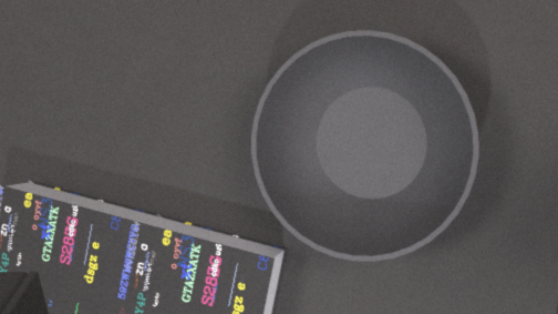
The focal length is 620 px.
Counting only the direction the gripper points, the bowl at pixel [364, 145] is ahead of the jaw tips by 0.261 meters.
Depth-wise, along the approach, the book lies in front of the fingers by 0.229 meters.
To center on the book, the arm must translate left.
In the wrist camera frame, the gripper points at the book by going down.
